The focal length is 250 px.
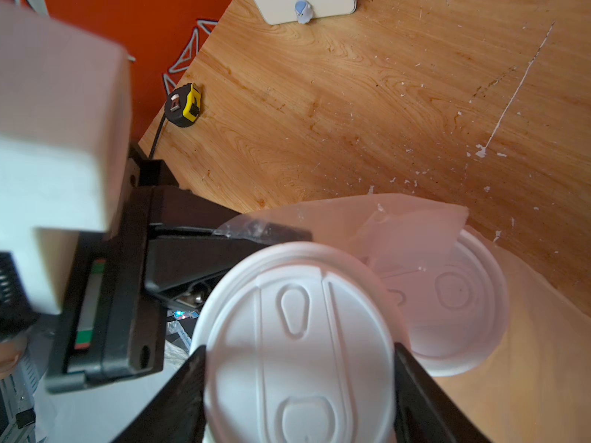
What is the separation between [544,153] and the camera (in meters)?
0.278

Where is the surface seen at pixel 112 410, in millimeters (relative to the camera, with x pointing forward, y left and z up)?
(457, 326, -314)

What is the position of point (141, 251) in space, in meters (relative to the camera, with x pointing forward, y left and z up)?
(0.118, 0.072, -0.013)

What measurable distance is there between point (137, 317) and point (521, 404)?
36.0 cm

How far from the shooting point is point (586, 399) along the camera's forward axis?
0.235m

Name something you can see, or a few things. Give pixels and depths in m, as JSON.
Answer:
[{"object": "red cup", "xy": [291, 299], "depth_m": 0.092}]

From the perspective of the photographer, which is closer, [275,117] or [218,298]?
[218,298]

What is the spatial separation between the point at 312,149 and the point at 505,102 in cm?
25.6

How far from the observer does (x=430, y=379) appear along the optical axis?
0.243 ft

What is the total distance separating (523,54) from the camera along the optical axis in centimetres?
30.2

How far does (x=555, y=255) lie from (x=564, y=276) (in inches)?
0.83

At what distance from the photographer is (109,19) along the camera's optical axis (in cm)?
45.7

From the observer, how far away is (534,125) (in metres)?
0.286

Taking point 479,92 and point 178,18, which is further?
point 178,18

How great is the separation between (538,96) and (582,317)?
235mm

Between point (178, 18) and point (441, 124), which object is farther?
point (178, 18)

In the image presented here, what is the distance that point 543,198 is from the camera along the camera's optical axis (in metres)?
0.272

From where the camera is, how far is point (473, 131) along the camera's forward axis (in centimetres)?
31.0
